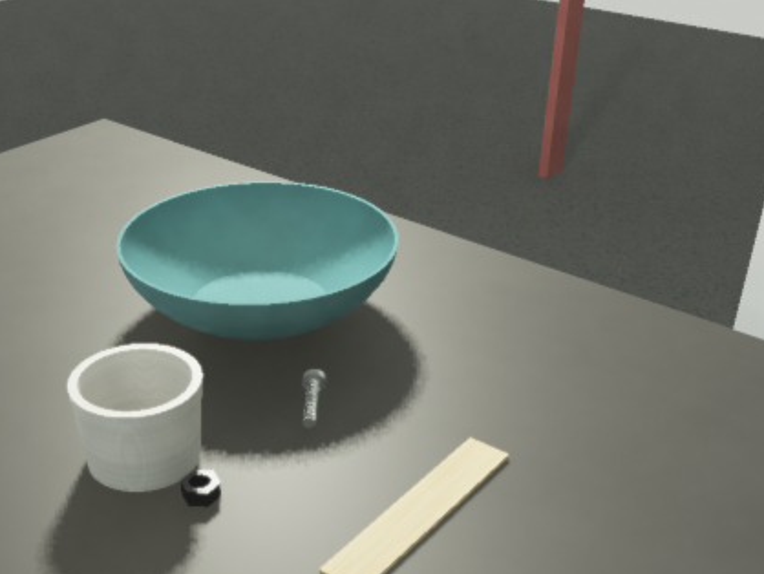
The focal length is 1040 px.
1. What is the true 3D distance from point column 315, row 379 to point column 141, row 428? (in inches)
5.5
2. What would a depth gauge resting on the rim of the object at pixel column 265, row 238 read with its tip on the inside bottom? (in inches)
2.0
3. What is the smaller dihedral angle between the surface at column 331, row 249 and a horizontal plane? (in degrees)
40
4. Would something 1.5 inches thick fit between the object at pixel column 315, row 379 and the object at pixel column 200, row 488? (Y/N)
Y.
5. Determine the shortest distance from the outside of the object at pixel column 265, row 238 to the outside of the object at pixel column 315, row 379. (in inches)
1.1
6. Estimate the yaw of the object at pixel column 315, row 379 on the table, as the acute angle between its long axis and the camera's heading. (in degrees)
0
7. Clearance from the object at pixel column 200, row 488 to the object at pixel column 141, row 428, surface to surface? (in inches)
0.3
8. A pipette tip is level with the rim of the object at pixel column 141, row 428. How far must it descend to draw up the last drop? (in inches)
2.0
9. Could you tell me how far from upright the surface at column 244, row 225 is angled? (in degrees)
43
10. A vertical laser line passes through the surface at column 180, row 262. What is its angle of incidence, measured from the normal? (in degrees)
39
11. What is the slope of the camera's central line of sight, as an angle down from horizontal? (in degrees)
28
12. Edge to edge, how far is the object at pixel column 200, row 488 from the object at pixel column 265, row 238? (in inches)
4.3
